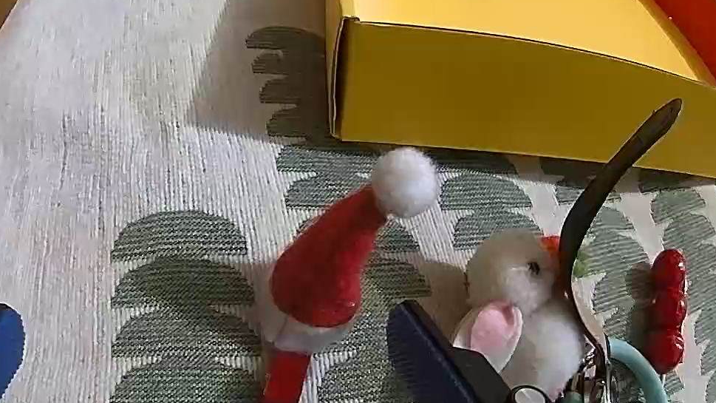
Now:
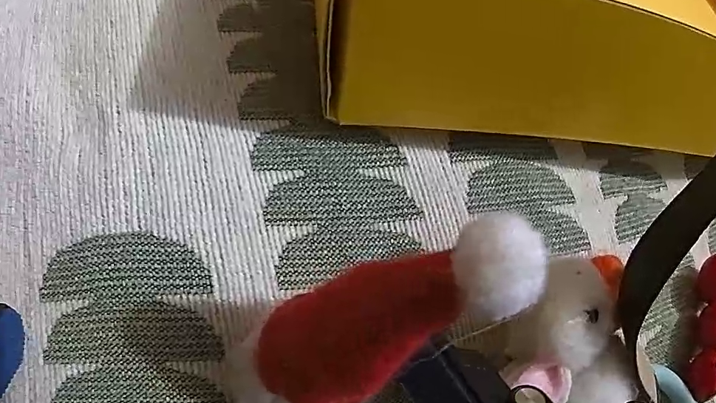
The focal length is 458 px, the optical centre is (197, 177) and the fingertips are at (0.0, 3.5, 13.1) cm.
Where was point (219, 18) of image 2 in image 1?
[253, 63]
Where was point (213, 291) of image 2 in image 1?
[247, 253]
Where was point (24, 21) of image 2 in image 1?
[96, 54]
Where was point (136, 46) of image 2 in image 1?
[191, 79]
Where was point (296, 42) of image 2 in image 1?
[313, 82]
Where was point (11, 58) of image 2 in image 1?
[85, 82]
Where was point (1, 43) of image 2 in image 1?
[75, 70]
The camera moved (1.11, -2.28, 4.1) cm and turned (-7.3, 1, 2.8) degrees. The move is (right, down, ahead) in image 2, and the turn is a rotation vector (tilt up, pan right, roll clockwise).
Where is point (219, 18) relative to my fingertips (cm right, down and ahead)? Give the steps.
In image 1: (253, 63)
Lens distortion: too large to triangulate
Estimated depth ≈ 14.7 cm
Right of the camera ≈ 0.7 cm
Down from the camera ≈ -5.3 cm
Offset = (right, down, depth) - fingertips = (0.7, -5.3, 14.7) - (0.0, 3.5, 13.1) = (0.7, -8.8, 1.6) cm
Would the fingertips close on that exact spot? no
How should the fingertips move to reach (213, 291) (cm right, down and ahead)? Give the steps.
In image 1: (247, 253)
Lens distortion: small
With the camera's turn undone = (247, 253) rotated by (7.3, -1, -2.8) degrees = (241, 192)
Parallax in y = 192 - 291 = -99 px
Pixels from centre = 192 - 177 = 15 px
Depth = (focal length * move down - pixels from centre * move ahead) / parallax = (458 * (-2.28) - 15 * 4.1) / (-99) = (-1044.24 - 61.5) / (-99) = -1105.74 / (-99) = 11.2 cm
Right of the camera = (x - centre x) * depth / focal length = (213 - 197) * 11.2 / 458 = 0.4 cm
Down from the camera = (y - centre y) * depth / focal length = (291 - 177) * 11.2 / 458 = 2.8 cm
Offset = (right, down, depth) - fingertips = (0.4, 2.8, 11.2) - (0.0, 3.5, 13.1) = (0.4, -0.7, -1.9) cm
Would the fingertips close on that exact spot? maybe
